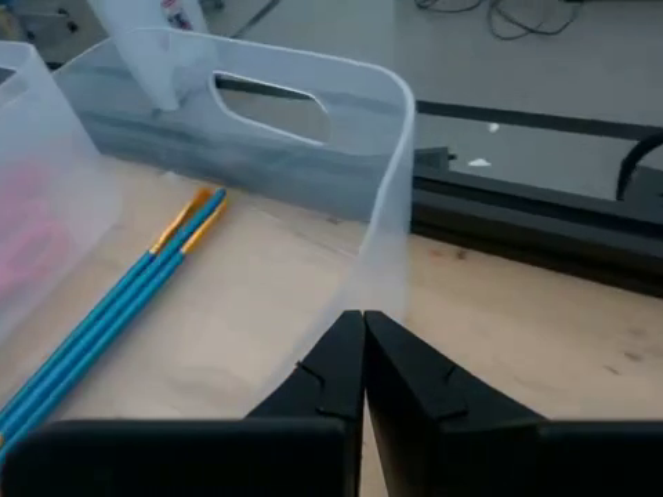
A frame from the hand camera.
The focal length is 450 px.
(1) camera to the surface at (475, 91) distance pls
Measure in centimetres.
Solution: 159.6
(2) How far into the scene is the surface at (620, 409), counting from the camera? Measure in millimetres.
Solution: 128
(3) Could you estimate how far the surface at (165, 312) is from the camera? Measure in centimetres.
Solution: 18.5
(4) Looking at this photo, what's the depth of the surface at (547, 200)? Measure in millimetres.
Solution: 154
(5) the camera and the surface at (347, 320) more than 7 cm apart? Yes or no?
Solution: Yes
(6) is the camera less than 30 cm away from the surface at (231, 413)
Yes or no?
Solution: Yes
